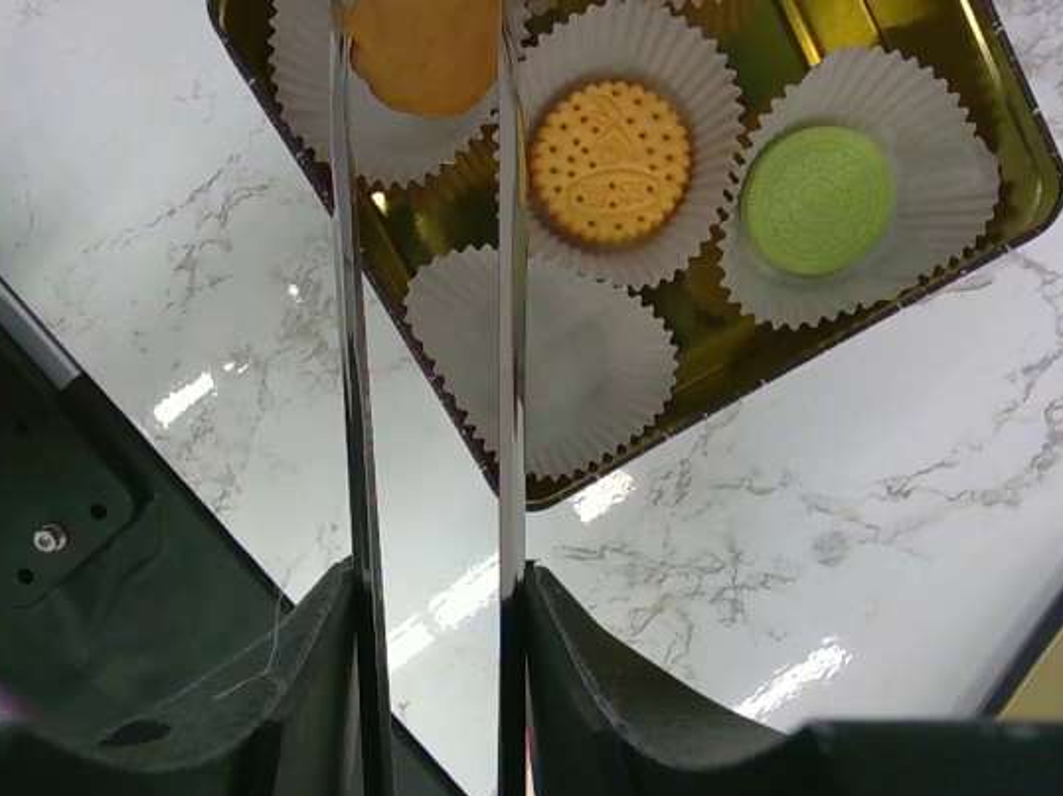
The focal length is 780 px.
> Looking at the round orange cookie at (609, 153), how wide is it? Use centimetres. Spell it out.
Five centimetres
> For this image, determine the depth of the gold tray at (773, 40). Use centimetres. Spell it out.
Twenty-two centimetres
